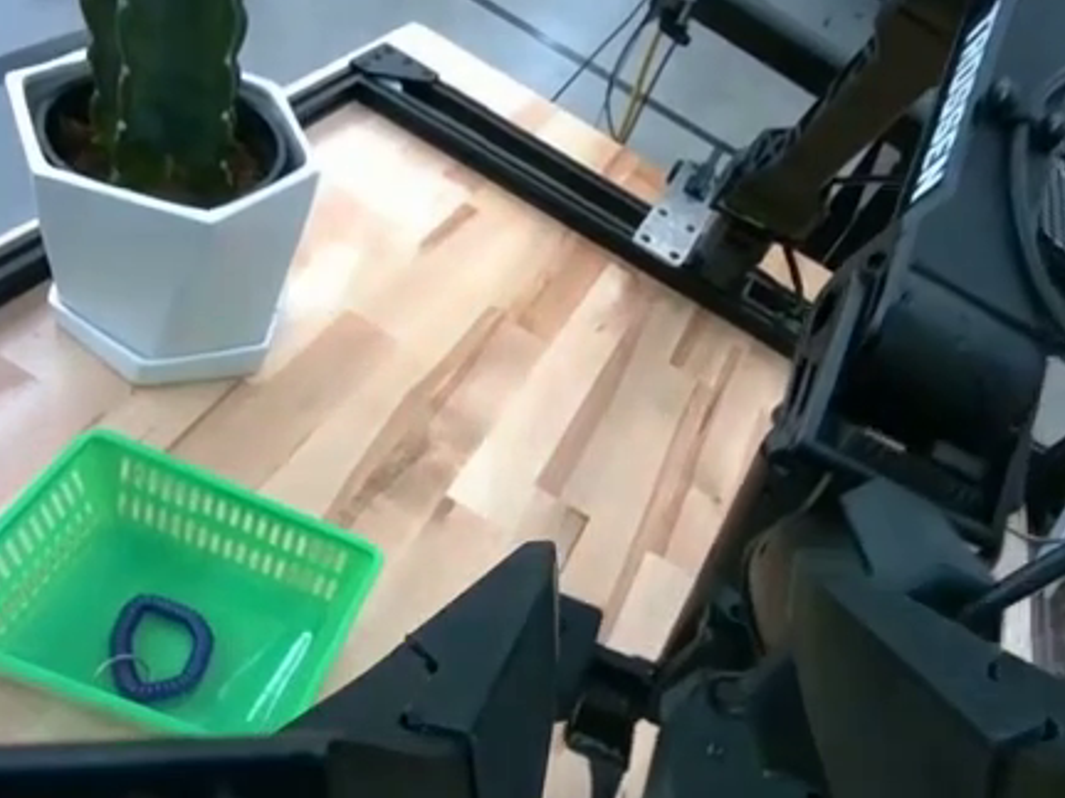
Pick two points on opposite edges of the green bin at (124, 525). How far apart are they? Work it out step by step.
True size ≈ 11.7 cm
Edges: (95, 705), (197, 469)
Apparent size = √((197 - 95)² + (705 - 469)²) = 257 px
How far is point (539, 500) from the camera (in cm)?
53.0
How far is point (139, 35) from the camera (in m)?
0.34
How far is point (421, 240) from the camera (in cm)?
64.0
